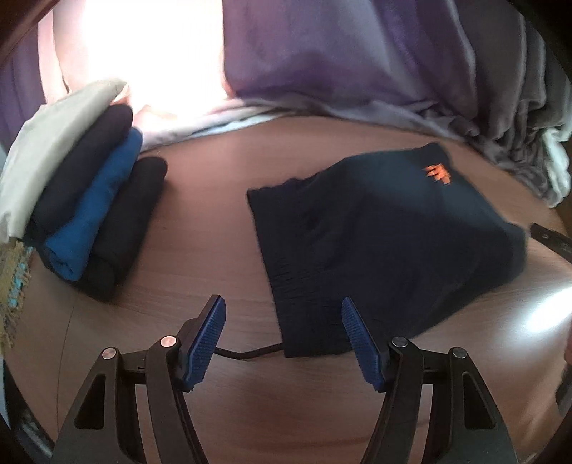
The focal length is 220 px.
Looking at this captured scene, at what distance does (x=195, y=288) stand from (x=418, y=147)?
397 mm

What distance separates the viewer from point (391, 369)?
0.06m

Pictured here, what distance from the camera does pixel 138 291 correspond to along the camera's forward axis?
19.1 cm

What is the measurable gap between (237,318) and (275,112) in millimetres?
369

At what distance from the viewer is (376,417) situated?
120 millimetres

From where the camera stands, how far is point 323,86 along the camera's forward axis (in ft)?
1.06

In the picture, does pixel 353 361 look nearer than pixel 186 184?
Yes

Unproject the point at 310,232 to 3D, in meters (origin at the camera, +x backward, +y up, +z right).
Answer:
(-0.202, 0.009, 0.023)

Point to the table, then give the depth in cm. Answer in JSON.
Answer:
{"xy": [200, 221], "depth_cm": 23.8}

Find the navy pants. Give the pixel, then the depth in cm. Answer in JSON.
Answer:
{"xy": [386, 246], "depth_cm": 18.5}

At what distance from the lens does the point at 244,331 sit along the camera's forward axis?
6.64 inches

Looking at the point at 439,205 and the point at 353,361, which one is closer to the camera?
the point at 353,361

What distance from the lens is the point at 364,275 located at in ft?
0.57

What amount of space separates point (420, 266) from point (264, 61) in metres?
0.37

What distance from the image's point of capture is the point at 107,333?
16.3 cm

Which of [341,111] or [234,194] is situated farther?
[341,111]

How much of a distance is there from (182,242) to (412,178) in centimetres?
28.6

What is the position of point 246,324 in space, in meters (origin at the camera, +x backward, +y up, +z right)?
(-0.172, -0.068, -0.033)

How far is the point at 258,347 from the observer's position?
161 mm
